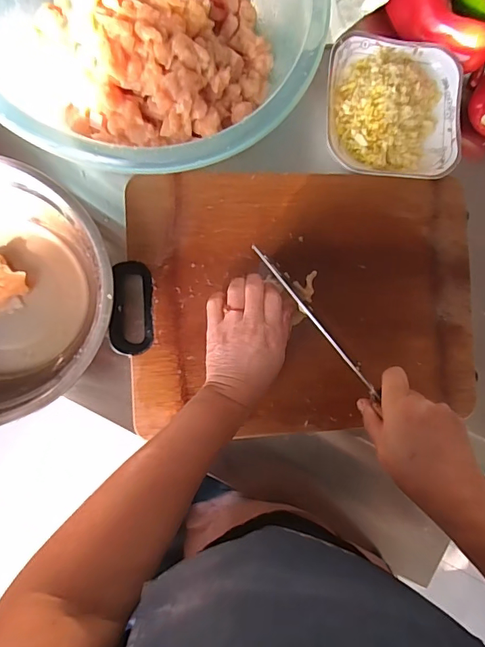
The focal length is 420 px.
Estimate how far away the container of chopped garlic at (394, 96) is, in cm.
48.3
